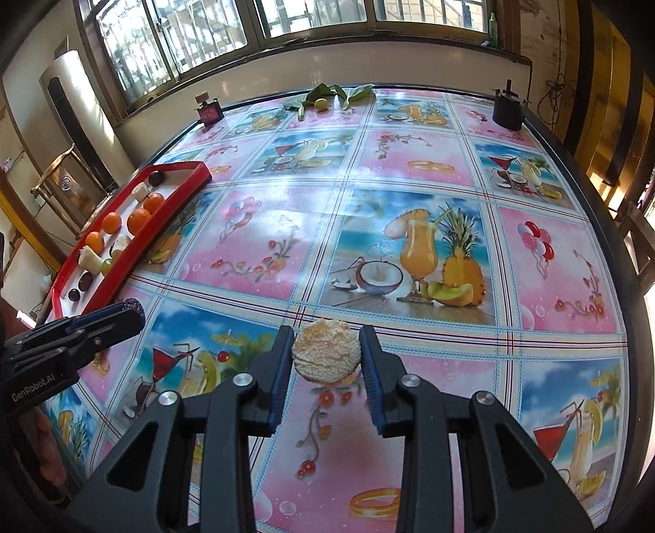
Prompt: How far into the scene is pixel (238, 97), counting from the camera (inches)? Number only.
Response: 42.0

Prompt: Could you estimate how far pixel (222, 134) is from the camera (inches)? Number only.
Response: 16.2

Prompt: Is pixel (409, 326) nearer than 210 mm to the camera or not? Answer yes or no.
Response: yes

